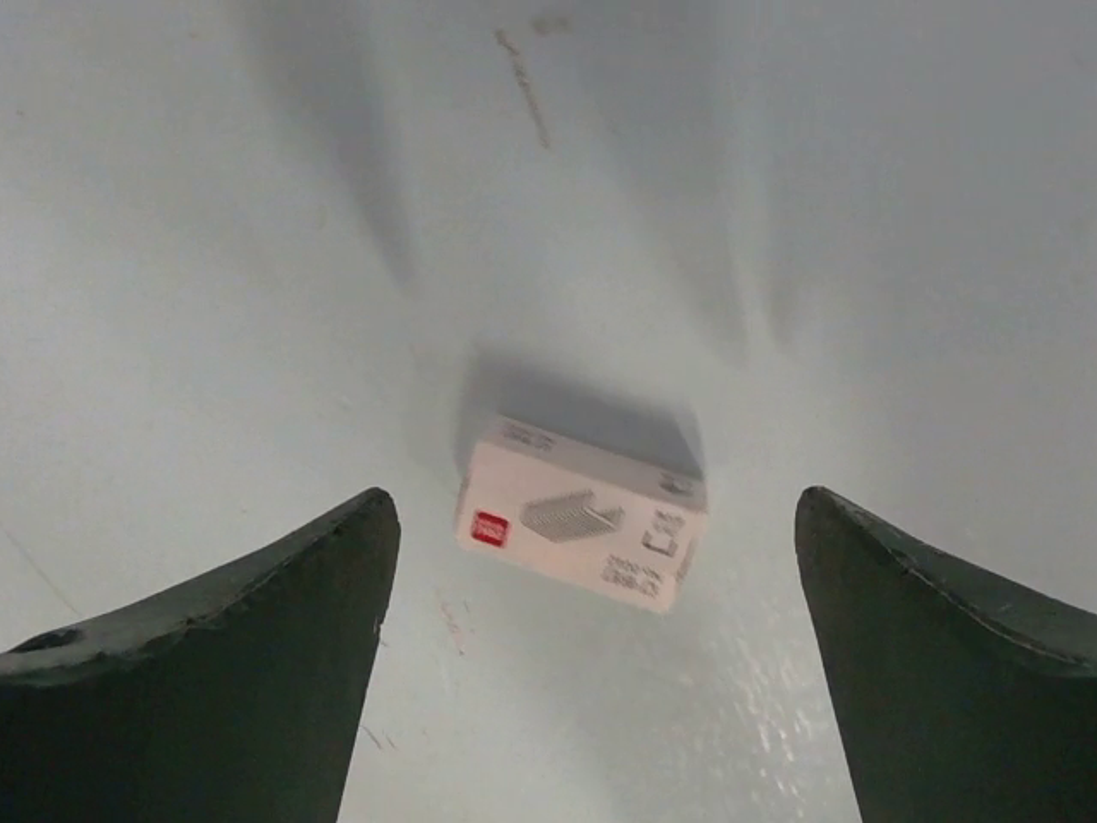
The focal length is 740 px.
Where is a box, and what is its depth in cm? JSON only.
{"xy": [571, 510], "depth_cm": 17.2}
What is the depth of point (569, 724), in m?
0.217
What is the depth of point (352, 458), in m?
0.195
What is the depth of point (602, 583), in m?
0.178
